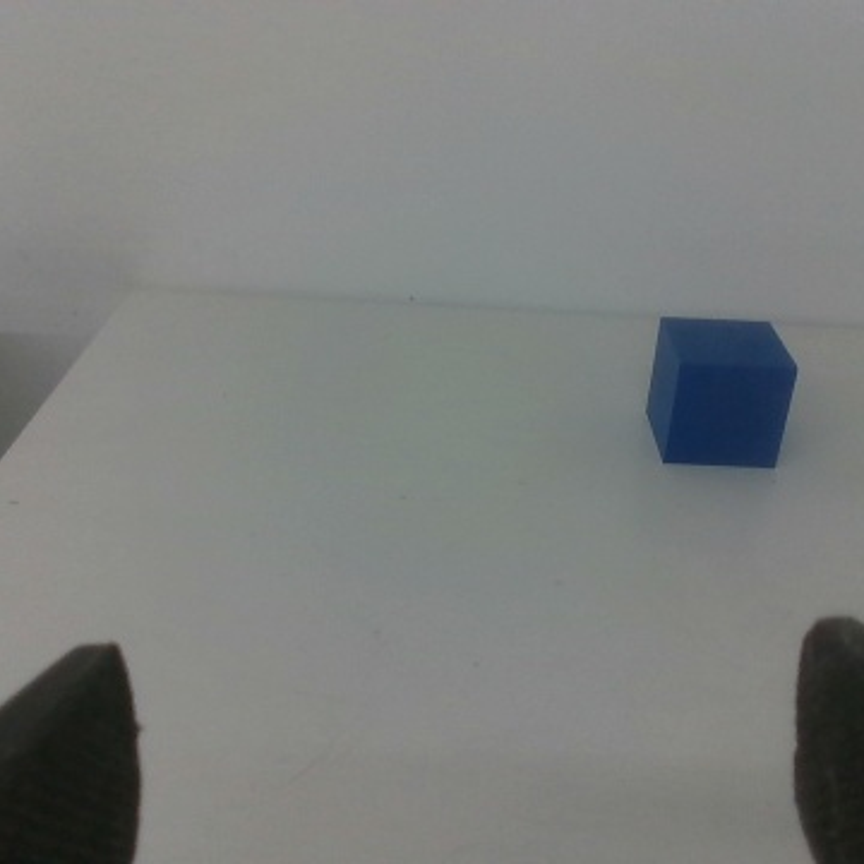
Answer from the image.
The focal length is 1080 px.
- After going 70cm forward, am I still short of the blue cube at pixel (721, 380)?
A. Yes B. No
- B
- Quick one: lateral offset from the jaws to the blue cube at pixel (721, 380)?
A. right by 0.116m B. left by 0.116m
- A
